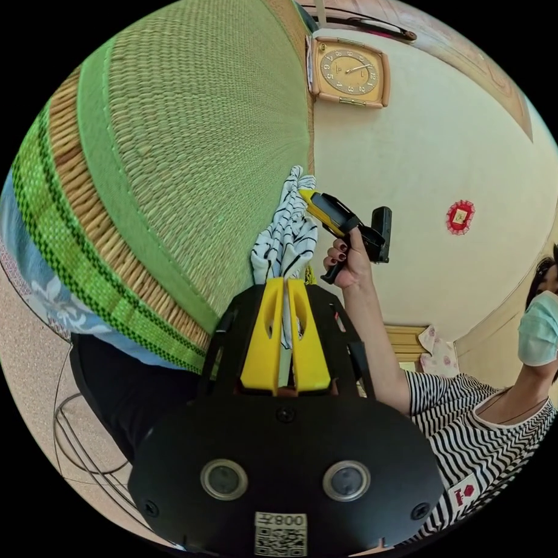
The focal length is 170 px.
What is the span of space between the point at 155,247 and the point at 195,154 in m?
0.081

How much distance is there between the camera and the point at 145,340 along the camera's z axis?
3.14 inches

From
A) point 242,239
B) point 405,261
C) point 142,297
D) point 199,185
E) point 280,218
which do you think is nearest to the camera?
point 142,297

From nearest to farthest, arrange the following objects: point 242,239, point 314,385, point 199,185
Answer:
point 314,385 → point 199,185 → point 242,239

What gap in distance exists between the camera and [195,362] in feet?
0.403

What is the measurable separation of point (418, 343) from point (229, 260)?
3089 mm

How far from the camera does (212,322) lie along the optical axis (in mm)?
145

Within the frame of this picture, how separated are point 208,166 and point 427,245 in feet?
6.263

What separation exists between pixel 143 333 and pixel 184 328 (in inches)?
1.42

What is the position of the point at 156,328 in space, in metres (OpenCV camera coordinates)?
(-0.076, 0.029, 0.088)

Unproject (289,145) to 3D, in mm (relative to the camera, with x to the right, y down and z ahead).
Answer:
(26, -394, 420)

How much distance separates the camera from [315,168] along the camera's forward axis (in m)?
1.121

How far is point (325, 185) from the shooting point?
1.197 meters

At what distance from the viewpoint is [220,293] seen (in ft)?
0.522

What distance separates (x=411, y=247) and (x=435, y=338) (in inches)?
76.52

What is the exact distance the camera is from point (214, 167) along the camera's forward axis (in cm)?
13.4

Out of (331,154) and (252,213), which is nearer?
(252,213)

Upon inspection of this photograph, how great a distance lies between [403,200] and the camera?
3.559ft

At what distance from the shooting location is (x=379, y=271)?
1.660 metres

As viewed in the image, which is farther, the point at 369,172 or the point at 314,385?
the point at 369,172

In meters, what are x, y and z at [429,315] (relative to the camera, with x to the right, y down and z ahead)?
(2.285, 0.531, 1.961)

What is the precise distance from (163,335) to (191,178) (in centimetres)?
11.3

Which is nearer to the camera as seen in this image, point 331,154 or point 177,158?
point 177,158
